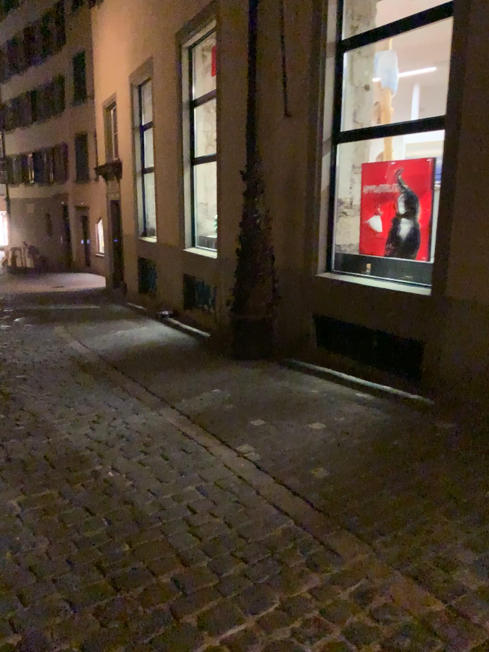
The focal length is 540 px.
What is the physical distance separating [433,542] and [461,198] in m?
2.63

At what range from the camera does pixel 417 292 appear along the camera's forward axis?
457 cm

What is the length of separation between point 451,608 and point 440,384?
2.52 m

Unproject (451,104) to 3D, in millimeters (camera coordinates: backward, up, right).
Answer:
(-4059, 1617, 1564)

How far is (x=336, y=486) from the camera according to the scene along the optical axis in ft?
9.70

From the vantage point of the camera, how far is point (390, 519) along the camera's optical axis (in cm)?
261

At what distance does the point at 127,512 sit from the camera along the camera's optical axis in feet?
8.84

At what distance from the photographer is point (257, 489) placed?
2975 millimetres

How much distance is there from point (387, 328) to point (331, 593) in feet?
10.0

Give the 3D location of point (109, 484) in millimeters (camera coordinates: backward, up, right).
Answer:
(-3000, -920, -747)

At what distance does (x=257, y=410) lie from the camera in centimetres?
420

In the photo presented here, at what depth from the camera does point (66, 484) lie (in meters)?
2.98

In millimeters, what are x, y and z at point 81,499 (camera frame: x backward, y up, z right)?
(-2807, -941, -845)

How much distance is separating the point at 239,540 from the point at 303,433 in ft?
4.37

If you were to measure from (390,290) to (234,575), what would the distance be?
3.16m

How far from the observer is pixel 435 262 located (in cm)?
438

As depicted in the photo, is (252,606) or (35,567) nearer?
(252,606)

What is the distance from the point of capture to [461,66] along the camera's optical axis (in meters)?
3.97

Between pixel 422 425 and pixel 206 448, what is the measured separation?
151 cm

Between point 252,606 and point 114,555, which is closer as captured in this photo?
point 252,606
